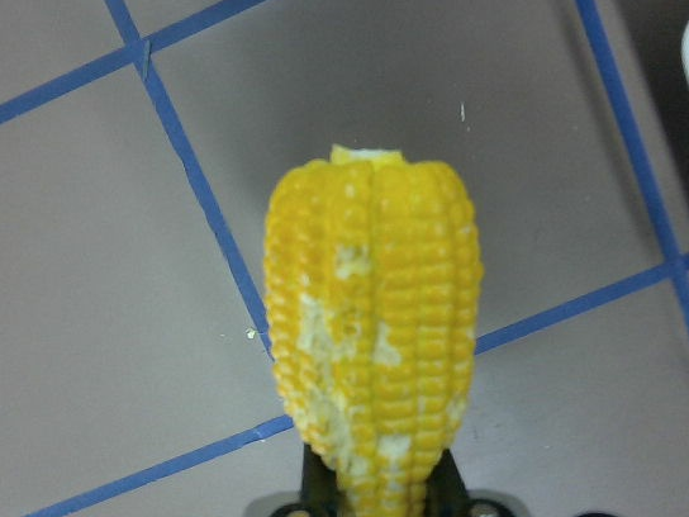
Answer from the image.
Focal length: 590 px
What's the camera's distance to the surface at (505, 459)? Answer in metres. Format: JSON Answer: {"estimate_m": 0.385}
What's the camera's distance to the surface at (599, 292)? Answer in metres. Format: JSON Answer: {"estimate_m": 0.365}
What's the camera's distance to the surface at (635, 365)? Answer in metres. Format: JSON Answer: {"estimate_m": 0.374}
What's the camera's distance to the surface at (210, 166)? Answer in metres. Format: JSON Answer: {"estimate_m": 0.349}
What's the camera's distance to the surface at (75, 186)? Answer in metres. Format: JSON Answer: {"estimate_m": 0.349}
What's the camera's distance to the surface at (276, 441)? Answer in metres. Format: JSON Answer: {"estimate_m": 0.379}
